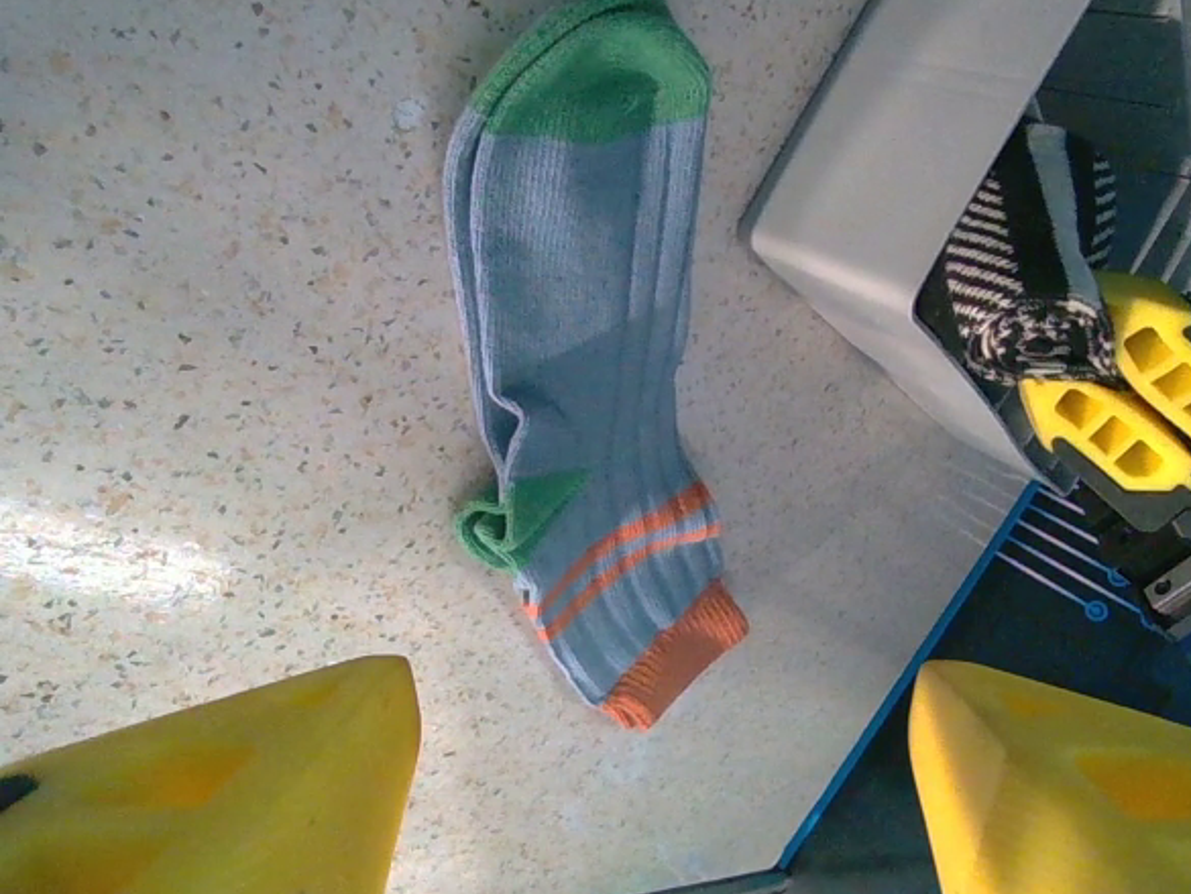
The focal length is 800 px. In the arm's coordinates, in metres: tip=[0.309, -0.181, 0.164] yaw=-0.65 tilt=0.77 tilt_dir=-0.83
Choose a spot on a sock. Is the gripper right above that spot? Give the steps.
Sock: pixel (573, 178)
Going straight down, the gripper lands at: (221, 288)
Gap right in the picture ~ 0.093 m
Gap up in the picture ~ 0.009 m
Picture right, in the arm's axes = (cos(yaw), sin(yaw)) = (cos(-0.65), sin(-0.65)) = (0.796, -0.605)
Picture up, in the arm's axes = (-sin(yaw), cos(yaw)) = (0.605, 0.796)
Move = gap right * picture right + gap up * picture up = 0.093 * (0.796, -0.605) + 0.009 * (0.605, 0.796) = (0.079, -0.049) m
New position = tip + move = (0.309, -0.181) + (0.079, -0.049) = (0.388, -0.230) m
Length of the move = sqrt(0.079**2 + (-0.049)**2) = 0.093 m
Lined up (within 0.02 m)? 0.093 >= 0.02, so no
